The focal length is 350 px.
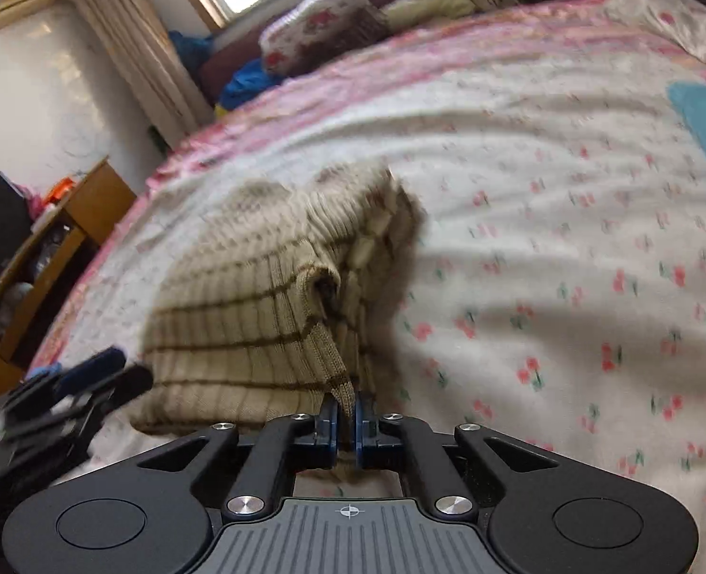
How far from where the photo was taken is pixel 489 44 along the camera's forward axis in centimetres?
53.5

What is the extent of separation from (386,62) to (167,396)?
0.797m

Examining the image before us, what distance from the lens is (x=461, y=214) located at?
25.3cm

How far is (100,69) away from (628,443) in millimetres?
2971

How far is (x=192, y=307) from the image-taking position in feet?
0.675

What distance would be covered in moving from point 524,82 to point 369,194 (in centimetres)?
36.0

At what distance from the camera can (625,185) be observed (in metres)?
0.195

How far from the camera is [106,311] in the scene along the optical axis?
47.3 cm

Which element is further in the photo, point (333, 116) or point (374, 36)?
point (374, 36)

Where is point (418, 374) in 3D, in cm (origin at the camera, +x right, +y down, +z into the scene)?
(3.4, 4.5, 17.9)

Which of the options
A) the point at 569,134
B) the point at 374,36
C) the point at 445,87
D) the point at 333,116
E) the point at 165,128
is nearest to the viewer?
the point at 569,134

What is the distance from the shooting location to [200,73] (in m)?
1.942

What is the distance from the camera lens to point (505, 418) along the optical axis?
14.6cm

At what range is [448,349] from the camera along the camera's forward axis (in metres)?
0.180

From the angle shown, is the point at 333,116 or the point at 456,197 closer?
the point at 456,197

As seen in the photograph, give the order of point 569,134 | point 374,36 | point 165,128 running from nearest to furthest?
point 569,134 → point 374,36 → point 165,128

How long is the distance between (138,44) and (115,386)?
100.34 inches

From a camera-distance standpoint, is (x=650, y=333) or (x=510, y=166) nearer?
(x=650, y=333)

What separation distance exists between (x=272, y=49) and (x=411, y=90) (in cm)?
132.7

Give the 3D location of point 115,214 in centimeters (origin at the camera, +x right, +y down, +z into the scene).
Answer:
(-108.9, -35.7, 135.0)

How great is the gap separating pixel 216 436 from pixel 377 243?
15.6 cm

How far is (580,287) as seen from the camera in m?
0.163

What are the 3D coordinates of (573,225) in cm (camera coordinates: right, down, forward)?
(14.3, -4.3, 19.6)
